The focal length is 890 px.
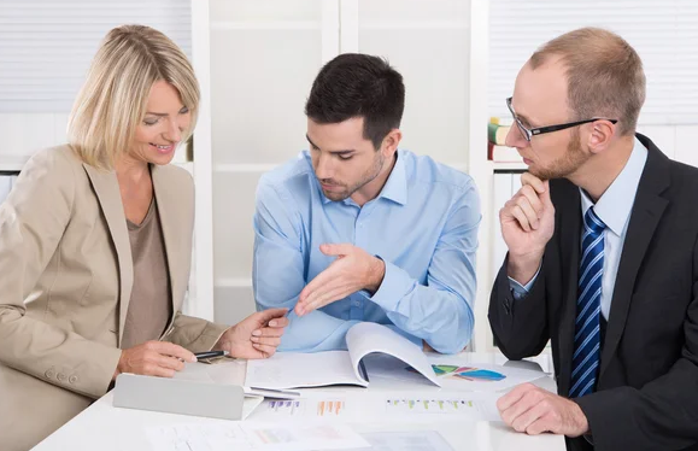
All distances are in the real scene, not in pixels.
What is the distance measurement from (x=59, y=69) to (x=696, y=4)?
3069 mm

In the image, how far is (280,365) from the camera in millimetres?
1872

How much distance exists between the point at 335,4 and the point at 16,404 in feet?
7.75

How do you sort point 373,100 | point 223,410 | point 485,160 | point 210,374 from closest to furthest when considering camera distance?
point 223,410, point 210,374, point 373,100, point 485,160

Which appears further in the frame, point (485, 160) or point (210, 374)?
point (485, 160)

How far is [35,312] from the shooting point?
76.4 inches

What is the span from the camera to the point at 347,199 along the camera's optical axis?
7.55ft

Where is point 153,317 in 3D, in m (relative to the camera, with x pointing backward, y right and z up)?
(-2.14, -0.47, -0.22)

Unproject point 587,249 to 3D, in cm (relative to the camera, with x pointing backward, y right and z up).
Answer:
(-183, 49, -5)

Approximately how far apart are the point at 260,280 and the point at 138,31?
66cm

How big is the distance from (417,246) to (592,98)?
25.1 inches

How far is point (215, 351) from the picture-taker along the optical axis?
1971 millimetres

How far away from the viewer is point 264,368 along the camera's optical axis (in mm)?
1854

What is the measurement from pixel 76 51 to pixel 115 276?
2623mm

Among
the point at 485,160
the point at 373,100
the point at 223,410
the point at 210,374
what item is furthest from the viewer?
the point at 485,160

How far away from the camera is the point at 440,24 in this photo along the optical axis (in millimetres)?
3749

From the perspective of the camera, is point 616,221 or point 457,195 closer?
point 616,221

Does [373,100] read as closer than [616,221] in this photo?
No

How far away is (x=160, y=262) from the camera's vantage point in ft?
7.09

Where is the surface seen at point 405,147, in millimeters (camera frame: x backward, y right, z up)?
(-3778, 240, 330)

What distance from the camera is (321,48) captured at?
3.75m

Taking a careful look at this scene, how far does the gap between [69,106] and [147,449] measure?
10.7 feet

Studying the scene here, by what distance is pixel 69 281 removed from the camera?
194cm
